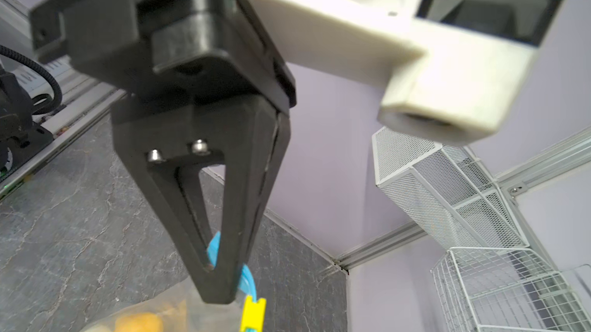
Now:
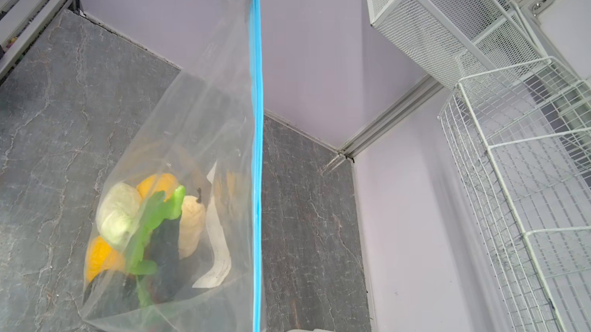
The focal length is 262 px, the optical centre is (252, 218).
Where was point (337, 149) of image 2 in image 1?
[333, 258]
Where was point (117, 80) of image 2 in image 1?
hidden
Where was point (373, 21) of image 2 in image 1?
[378, 183]
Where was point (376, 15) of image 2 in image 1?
[381, 179]
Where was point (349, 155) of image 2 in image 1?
[345, 267]
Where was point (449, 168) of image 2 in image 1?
[439, 312]
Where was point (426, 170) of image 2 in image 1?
[417, 306]
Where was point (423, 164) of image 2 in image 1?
[415, 299]
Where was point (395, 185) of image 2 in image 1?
[387, 312]
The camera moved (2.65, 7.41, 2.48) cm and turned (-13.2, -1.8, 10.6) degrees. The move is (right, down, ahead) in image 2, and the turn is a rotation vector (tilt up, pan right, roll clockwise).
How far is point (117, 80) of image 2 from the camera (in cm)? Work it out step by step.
Same point in image 1: hidden, so can't triangulate
Depth by eye: about 46.8 cm
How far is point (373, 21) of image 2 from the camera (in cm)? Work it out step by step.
Same point in image 1: (378, 183)
Lens distortion: small, but non-square pixels can throw off triangulation
Depth by eye: about 36.8 cm
